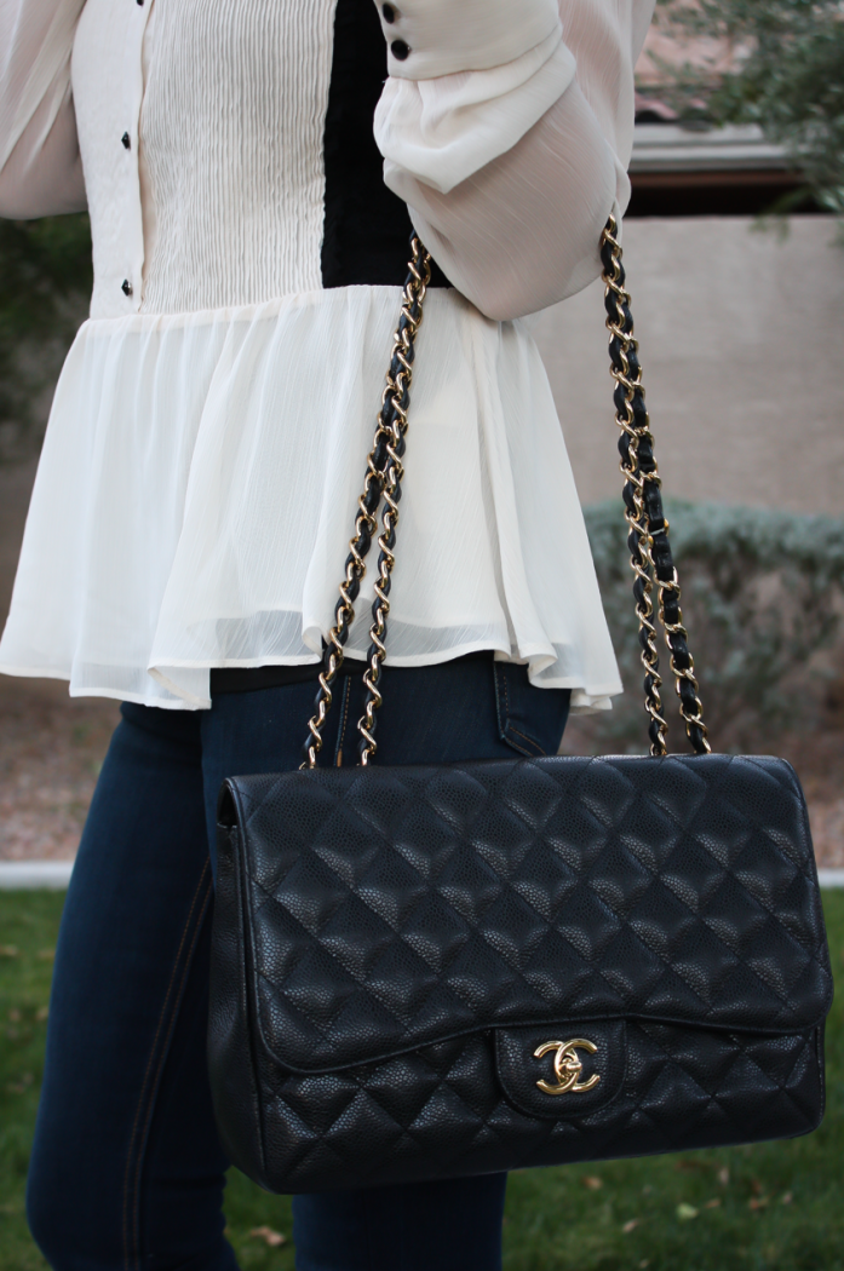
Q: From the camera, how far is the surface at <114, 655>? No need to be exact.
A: Approximately 104 centimetres.
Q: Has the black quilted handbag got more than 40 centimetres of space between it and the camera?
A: Yes.
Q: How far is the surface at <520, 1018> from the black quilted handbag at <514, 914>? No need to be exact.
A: Approximately 5 centimetres.
